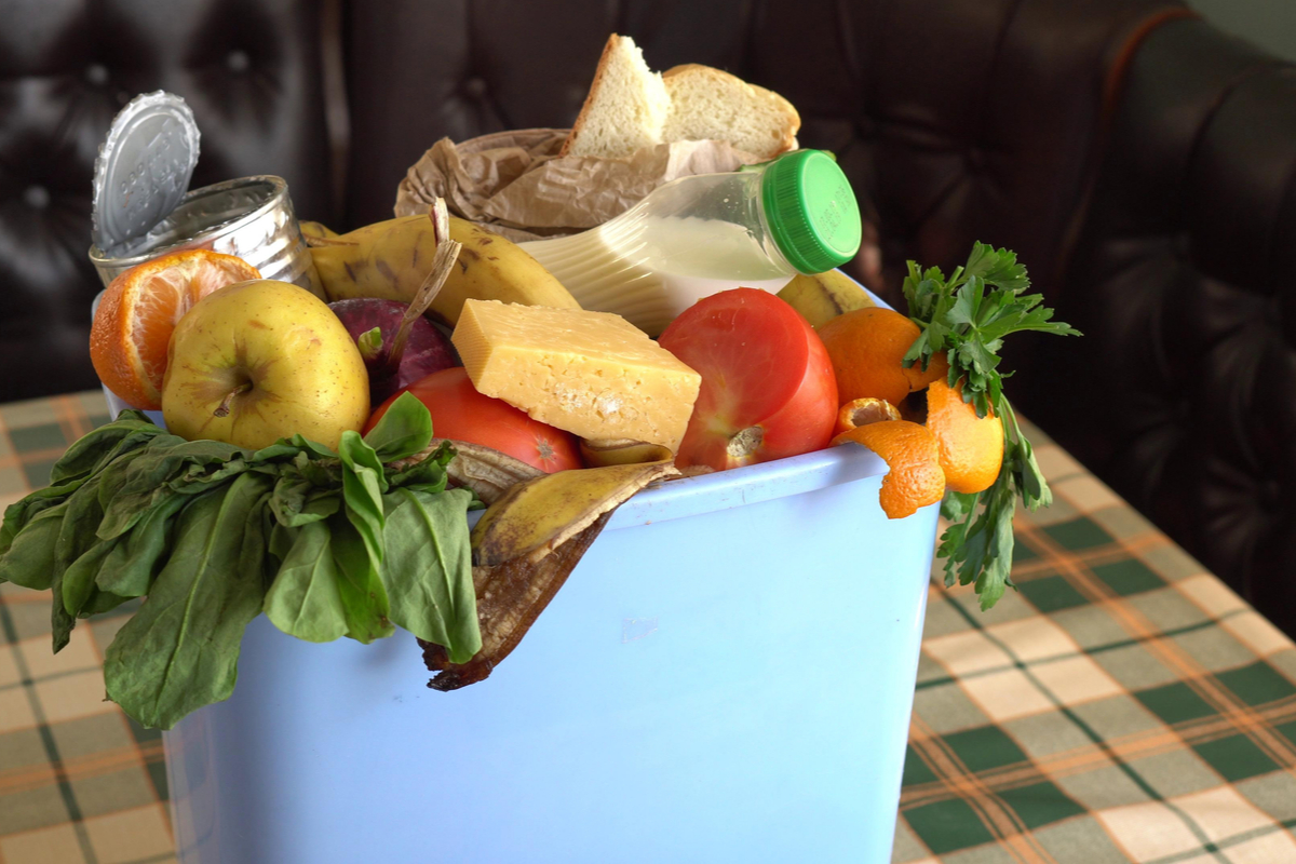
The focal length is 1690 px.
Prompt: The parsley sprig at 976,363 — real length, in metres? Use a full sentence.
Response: The physical length of the parsley sprig at 976,363 comes to roughly 0.134m.

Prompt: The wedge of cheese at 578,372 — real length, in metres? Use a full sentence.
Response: The physical length of the wedge of cheese at 578,372 comes to roughly 0.084m.

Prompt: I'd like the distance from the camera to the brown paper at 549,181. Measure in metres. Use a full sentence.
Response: From where the picture was taken, the brown paper at 549,181 is about 0.757m away.

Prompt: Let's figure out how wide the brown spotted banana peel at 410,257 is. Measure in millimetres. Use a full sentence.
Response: The brown spotted banana peel at 410,257 has a width of 37mm.

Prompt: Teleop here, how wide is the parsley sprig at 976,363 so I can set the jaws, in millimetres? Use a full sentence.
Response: To grasp the parsley sprig at 976,363, the gripper must open about 65mm.

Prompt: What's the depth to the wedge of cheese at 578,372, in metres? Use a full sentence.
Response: Along the camera's viewing axis, the wedge of cheese at 578,372 is 0.564m out.

